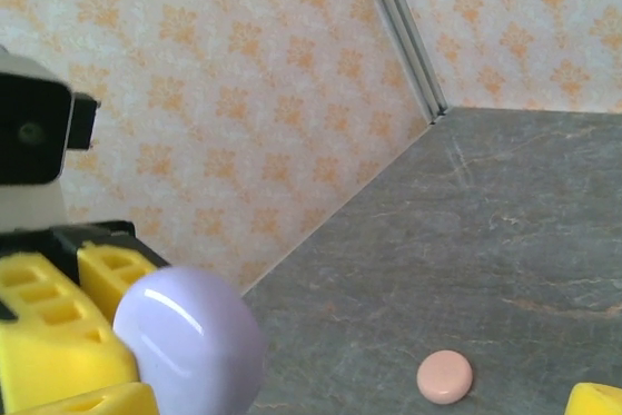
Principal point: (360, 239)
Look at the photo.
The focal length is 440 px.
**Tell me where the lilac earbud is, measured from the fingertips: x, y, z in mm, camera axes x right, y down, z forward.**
(-44, -11, 18)

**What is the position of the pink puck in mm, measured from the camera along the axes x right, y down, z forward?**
(76, 115, 381)

